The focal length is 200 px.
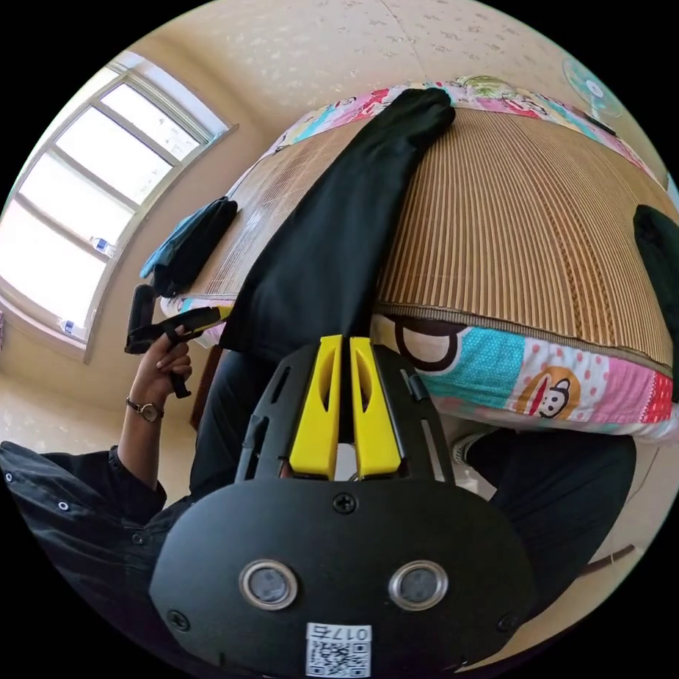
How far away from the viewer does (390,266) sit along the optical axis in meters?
0.253

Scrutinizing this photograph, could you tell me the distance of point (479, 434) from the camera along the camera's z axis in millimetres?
547

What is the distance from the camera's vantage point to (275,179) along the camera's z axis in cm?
60.3

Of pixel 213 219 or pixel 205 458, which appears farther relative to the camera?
pixel 213 219

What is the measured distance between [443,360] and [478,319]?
0.189 ft

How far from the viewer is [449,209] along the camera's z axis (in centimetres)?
24.4

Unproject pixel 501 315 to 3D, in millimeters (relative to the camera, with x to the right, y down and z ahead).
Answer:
(170, -27, 174)

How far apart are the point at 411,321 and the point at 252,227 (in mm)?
543

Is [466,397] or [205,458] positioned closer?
[466,397]

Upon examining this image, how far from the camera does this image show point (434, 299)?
21.2 cm

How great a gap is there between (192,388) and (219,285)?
1.463m

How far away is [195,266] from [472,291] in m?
0.768

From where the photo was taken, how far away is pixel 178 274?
0.536 metres

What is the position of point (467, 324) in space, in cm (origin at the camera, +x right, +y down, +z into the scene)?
(13.3, -1.6, 18.9)

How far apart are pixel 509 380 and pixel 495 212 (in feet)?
0.772

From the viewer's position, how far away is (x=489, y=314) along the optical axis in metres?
0.180

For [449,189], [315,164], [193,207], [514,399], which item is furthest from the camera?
[193,207]

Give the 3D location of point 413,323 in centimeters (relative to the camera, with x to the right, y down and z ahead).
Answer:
(8.2, -1.8, 21.6)

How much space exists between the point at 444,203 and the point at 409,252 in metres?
0.118

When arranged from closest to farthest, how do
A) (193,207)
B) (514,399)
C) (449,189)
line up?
(514,399) → (449,189) → (193,207)

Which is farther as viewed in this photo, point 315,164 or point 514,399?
point 315,164

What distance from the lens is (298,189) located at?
48.1 centimetres

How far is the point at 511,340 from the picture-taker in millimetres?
165
